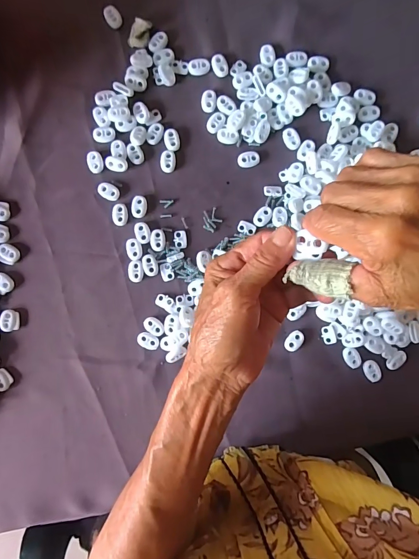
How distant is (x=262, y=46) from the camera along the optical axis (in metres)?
0.379

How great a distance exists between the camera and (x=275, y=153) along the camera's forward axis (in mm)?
380

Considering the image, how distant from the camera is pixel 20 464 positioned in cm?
36.2

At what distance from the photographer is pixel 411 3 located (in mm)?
388

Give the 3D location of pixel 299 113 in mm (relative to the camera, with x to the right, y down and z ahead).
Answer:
(92, -169, 370)

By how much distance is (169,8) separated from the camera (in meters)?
0.381

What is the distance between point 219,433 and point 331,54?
1.283ft

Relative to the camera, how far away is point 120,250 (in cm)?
37.2

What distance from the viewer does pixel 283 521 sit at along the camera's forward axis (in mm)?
294

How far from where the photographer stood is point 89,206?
1.222 feet

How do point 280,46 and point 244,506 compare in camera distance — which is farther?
point 280,46

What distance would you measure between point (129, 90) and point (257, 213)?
0.182 metres

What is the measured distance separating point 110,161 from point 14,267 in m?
0.148

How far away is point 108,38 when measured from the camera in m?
0.377

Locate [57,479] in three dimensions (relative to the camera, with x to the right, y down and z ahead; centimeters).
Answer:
(-15.5, 20.4, 36.0)

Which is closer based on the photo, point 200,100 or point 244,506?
point 244,506

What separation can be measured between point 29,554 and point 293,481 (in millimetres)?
300

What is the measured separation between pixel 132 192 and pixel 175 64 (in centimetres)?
14.0

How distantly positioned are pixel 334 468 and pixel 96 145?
1.249ft

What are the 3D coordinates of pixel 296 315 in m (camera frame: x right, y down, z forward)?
(0.090, 0.038, 0.371)
